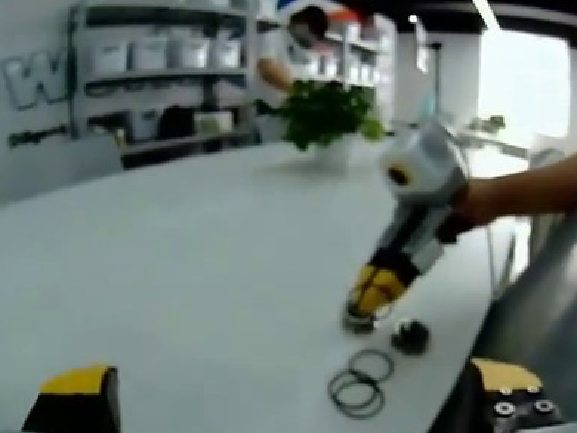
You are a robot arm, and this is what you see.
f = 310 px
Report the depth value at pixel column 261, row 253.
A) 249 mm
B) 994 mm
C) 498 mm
C)
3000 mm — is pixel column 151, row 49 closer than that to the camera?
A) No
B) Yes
B)
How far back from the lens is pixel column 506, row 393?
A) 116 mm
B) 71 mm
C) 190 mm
B)
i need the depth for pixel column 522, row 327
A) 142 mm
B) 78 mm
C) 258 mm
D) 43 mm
C)
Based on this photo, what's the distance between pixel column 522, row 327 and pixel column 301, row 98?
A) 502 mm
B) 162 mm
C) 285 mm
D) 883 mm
D)
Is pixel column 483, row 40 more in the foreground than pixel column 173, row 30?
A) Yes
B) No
B)
